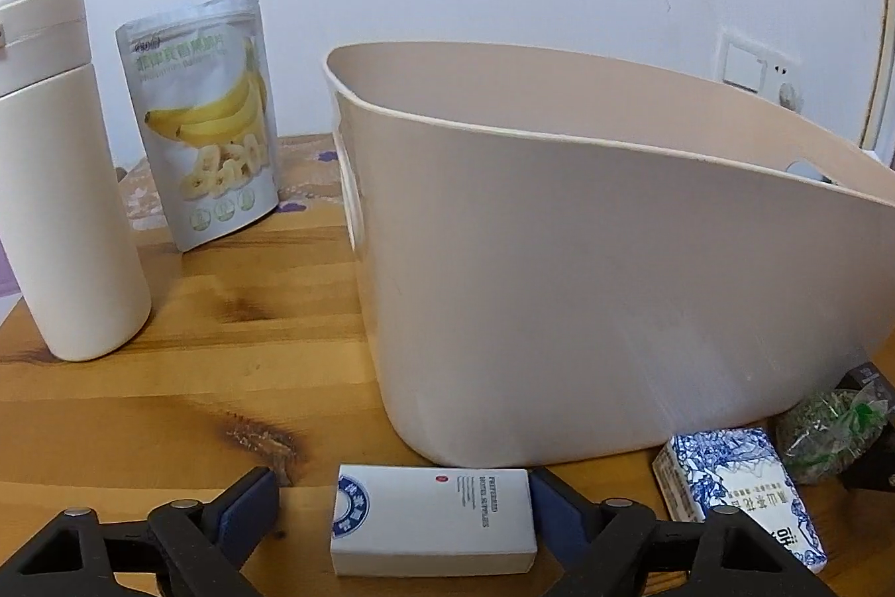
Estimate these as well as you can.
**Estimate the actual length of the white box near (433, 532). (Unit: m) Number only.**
0.056

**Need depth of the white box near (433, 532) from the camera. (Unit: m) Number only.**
0.128

